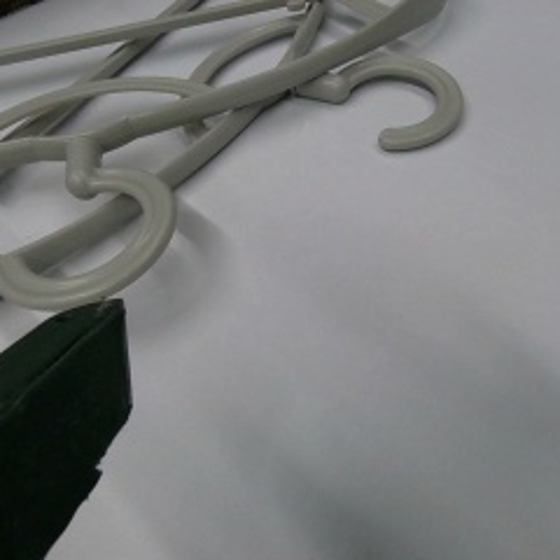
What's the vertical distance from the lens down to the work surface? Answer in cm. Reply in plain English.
The camera is at 14.8 centimeters.
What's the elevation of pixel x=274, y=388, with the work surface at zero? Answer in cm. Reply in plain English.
Its height is 0.0 centimeters.
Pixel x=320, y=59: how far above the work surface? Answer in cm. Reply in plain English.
It's 1.6 centimeters up.
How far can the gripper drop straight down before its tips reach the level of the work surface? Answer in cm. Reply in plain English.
The tips are 5.4 centimeters up.
